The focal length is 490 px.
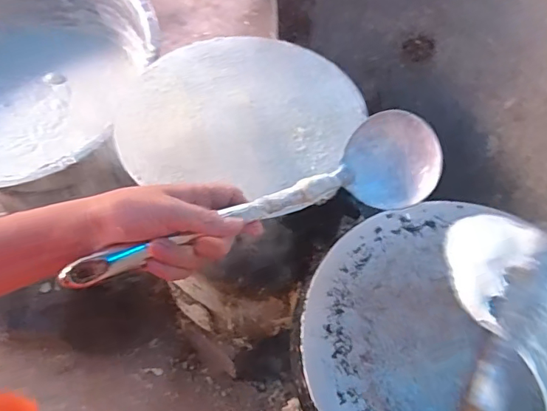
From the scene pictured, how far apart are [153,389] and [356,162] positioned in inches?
43.54

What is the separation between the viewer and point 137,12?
39.36 inches

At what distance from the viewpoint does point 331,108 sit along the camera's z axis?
0.752 meters

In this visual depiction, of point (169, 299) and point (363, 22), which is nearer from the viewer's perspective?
point (363, 22)

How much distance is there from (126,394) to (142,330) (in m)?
0.176

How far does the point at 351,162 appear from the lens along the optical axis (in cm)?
47.4

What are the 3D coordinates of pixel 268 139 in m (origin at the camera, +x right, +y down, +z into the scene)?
(-0.007, -0.094, 0.698)

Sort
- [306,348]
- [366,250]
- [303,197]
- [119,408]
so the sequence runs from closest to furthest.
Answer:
[303,197], [306,348], [366,250], [119,408]

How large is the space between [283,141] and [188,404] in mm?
921

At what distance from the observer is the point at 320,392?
1.701ft

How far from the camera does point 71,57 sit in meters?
1.198

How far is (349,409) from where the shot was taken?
0.505 metres

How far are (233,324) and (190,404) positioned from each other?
0.481 metres

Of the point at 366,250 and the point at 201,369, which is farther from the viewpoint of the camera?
the point at 201,369

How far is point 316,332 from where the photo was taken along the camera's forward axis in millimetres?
554

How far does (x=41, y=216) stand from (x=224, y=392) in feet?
3.619

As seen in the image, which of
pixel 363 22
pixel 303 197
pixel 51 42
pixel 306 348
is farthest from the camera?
pixel 51 42

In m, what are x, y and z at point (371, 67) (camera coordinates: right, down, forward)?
(0.226, -0.316, 1.134)

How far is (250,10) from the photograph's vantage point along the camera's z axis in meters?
2.232

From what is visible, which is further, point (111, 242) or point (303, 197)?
point (303, 197)

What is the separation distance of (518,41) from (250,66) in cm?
58.7

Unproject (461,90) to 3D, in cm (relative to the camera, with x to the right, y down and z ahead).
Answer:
(42.1, -25.6, 110.0)

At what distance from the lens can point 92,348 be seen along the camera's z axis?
1372 millimetres
